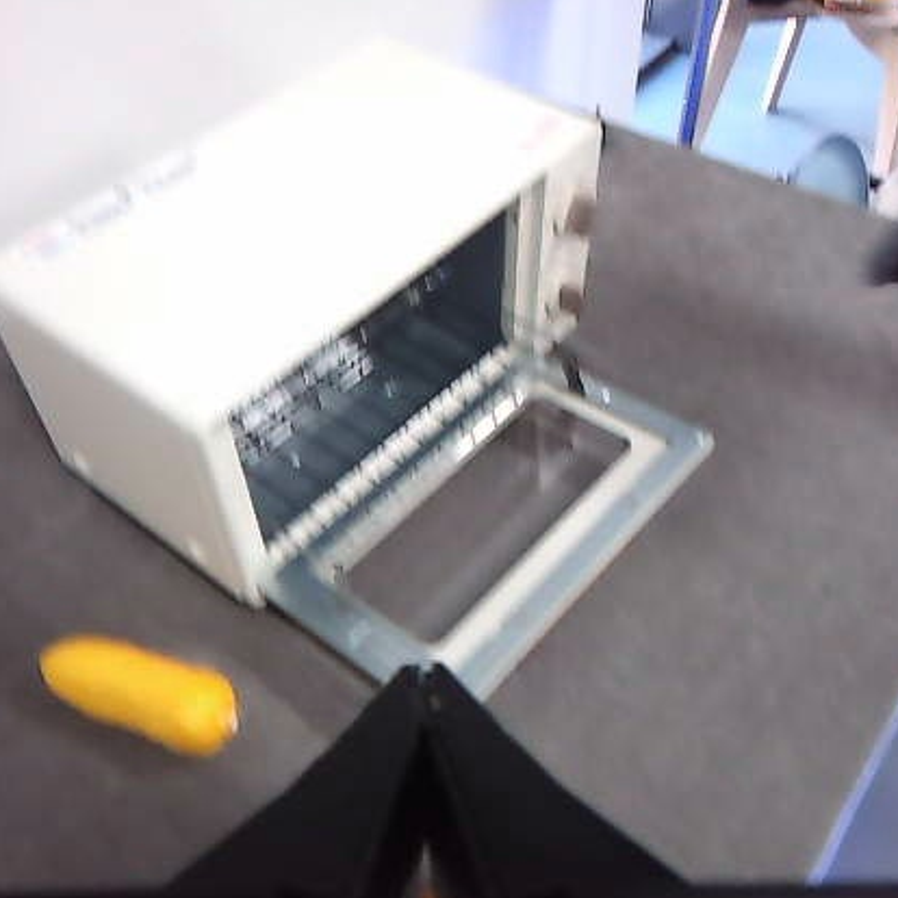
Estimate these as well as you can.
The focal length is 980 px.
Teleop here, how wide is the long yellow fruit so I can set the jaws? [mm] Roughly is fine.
46 mm
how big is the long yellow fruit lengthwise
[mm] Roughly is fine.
133 mm
